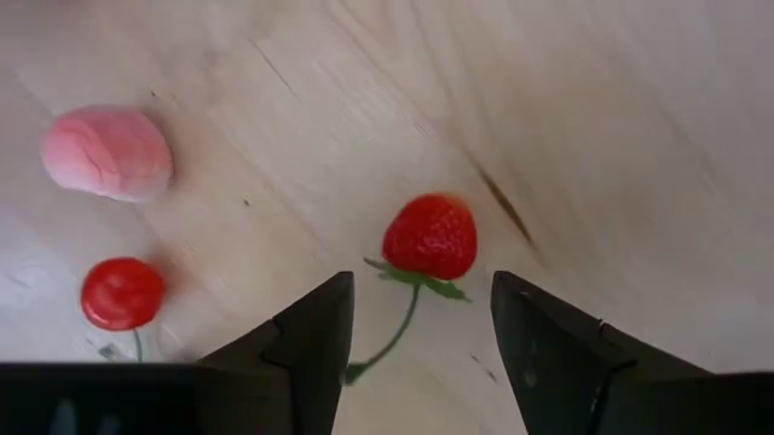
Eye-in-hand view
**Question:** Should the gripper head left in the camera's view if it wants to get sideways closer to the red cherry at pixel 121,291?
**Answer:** yes

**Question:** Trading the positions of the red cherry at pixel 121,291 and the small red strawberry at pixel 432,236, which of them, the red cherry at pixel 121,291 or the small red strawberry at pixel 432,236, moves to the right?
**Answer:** the red cherry

